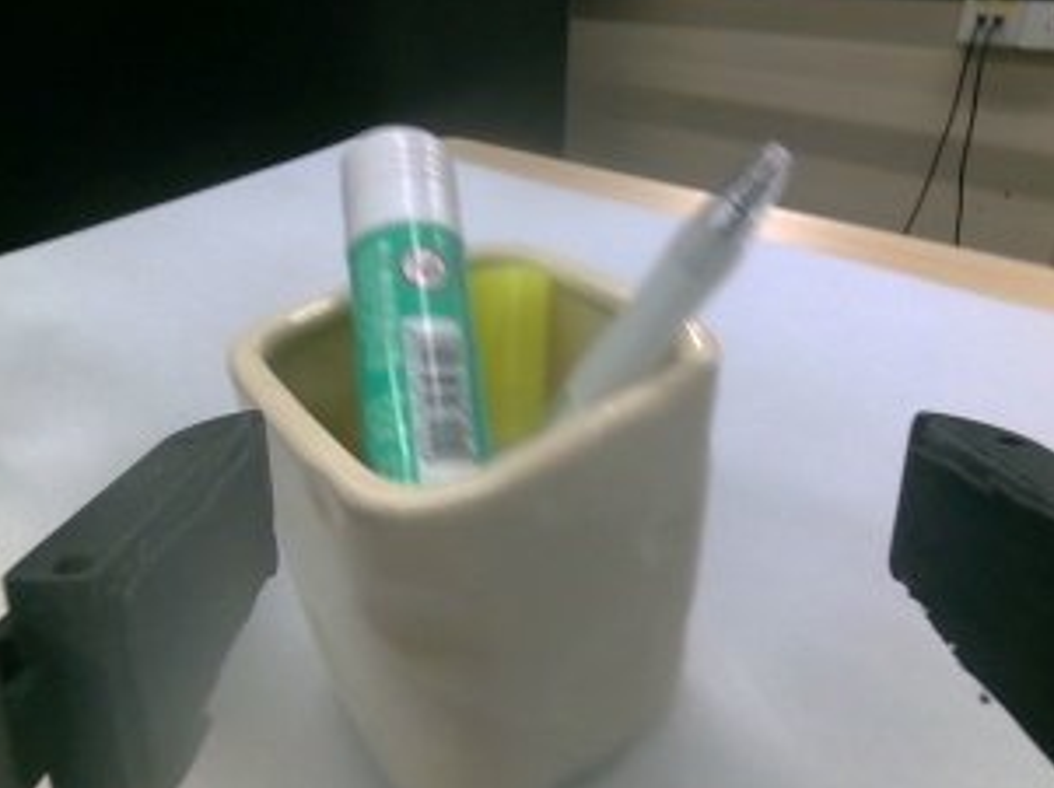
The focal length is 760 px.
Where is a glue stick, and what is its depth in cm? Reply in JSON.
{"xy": [425, 418], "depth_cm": 14.0}
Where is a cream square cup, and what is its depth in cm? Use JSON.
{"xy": [495, 583], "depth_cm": 12.8}
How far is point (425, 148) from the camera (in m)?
0.164
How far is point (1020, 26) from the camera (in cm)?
115.6
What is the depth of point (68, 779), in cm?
6.6
